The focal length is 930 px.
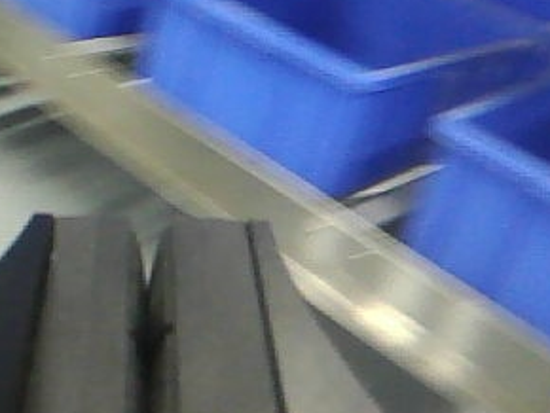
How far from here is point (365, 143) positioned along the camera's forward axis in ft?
3.553

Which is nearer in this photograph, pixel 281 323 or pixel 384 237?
pixel 281 323

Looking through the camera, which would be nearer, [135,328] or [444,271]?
[135,328]

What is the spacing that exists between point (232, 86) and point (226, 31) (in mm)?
72

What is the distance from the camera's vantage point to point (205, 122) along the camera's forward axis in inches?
47.11

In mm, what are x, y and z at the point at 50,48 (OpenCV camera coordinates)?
(-338, -238, 1383)

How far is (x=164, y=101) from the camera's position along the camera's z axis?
4.055 feet

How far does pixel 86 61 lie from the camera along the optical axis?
4.376ft

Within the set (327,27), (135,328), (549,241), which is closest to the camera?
(135,328)

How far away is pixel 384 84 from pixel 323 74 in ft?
0.212

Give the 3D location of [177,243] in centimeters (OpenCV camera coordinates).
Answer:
(-1.2, 0.5, 11.9)

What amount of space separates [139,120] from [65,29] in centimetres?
23.7

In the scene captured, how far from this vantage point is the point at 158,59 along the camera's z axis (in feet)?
4.027

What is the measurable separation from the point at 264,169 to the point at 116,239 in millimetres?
1022

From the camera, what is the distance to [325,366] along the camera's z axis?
0.100m

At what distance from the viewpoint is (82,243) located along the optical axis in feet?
0.360

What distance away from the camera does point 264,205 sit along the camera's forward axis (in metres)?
1.133

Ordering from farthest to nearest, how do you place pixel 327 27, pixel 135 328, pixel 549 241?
pixel 327 27 > pixel 549 241 > pixel 135 328

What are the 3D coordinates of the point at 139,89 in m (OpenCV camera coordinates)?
(-0.181, -0.156, 1.253)

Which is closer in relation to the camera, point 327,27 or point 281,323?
point 281,323

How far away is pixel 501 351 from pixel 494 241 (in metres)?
0.108

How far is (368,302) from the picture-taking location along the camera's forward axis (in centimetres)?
109.3

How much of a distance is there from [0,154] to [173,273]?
6.348 feet
